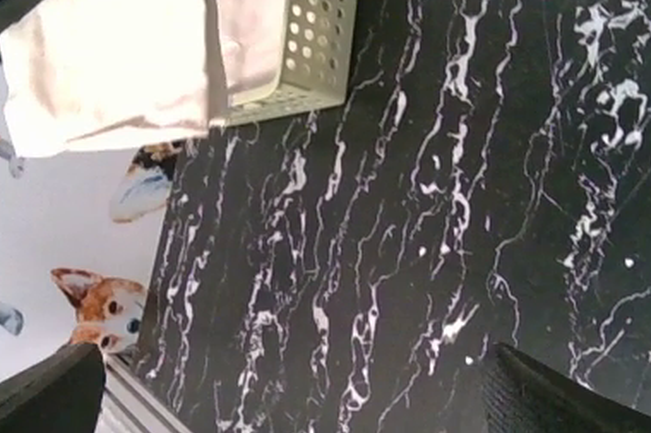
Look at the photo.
remaining gripper advance to the fabric at 107,64? Give it in m. Just the number. Answer: 0.25
Where's the fabric at 107,64 relative to the claw, left or right? Answer: left
